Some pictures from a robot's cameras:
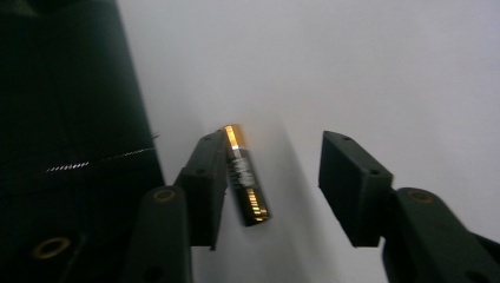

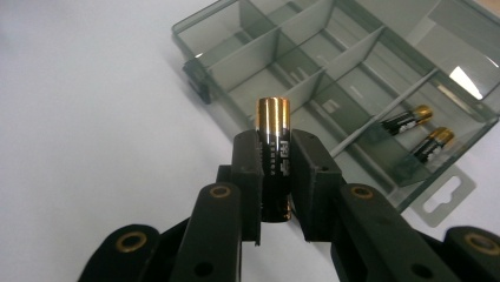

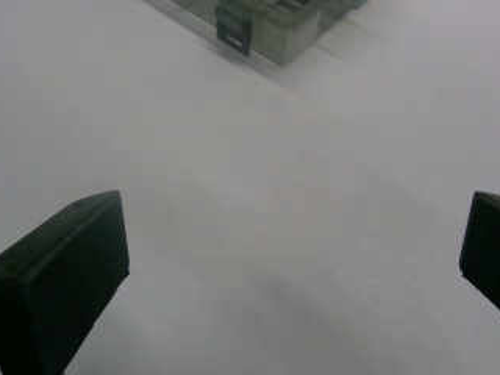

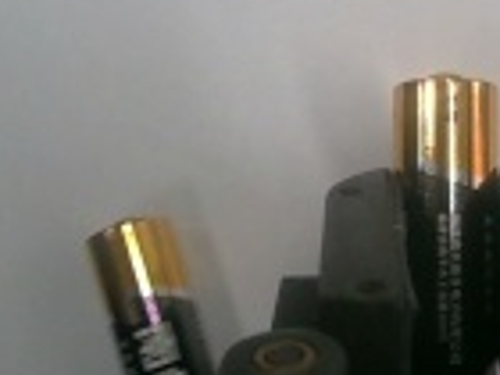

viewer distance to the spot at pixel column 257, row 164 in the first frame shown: 13.7 centimetres.
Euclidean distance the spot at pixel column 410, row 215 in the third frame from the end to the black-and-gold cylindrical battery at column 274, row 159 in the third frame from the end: 13.9 centimetres.
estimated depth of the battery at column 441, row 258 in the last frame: 9.8 centimetres.
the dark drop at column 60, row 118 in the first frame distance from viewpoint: 15.5 centimetres.
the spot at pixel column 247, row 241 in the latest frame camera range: 13.9 centimetres.
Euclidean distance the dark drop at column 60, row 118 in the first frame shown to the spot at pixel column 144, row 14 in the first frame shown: 8.1 centimetres.
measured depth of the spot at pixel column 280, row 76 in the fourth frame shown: 14.3 centimetres.
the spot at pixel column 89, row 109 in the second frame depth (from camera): 21.4 centimetres.
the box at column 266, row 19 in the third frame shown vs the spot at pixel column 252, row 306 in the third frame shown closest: The spot at pixel column 252, row 306 in the third frame shown.
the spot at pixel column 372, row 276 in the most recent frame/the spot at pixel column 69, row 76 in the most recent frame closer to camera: The spot at pixel column 372, row 276 in the most recent frame.
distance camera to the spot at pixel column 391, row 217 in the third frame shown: 18.2 centimetres.
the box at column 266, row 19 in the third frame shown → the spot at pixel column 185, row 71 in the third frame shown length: 6.3 centimetres.
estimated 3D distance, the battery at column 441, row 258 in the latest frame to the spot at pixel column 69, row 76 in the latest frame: 8.3 centimetres.
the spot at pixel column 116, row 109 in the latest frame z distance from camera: 14.8 centimetres.
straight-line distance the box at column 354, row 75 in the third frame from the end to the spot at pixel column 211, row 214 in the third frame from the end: 20.2 centimetres.
